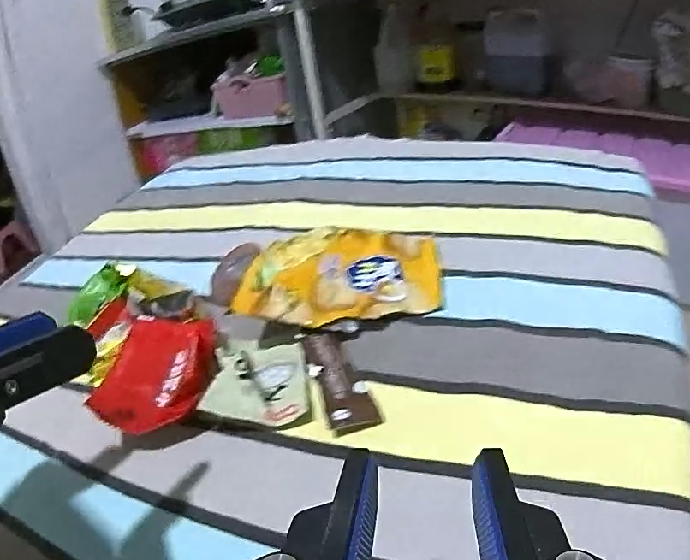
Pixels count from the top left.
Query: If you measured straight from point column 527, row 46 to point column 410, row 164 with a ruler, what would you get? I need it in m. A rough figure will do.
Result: 0.82 m
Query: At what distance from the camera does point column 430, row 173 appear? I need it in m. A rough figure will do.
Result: Roughly 0.49 m from the viewpoint.
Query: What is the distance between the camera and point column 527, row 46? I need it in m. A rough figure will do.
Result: 1.10 m, roughly.
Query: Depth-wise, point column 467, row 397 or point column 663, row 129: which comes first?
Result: It looks like point column 467, row 397 is nearer.
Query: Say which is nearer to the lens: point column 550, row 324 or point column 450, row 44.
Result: It's point column 550, row 324.
